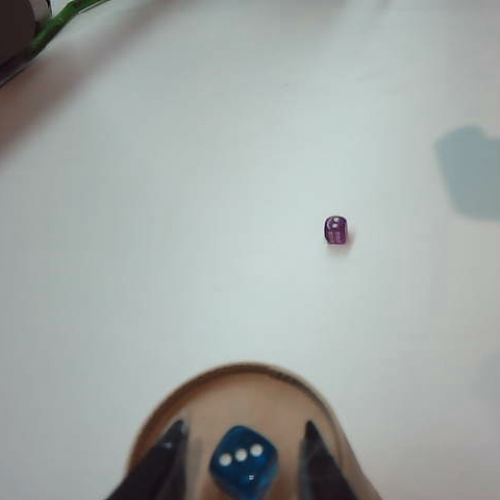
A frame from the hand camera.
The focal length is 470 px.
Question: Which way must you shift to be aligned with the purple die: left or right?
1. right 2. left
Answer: 1

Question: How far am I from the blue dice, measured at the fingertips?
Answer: 1.1 centimetres

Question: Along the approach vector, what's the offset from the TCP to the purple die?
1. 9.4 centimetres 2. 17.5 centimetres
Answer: 2

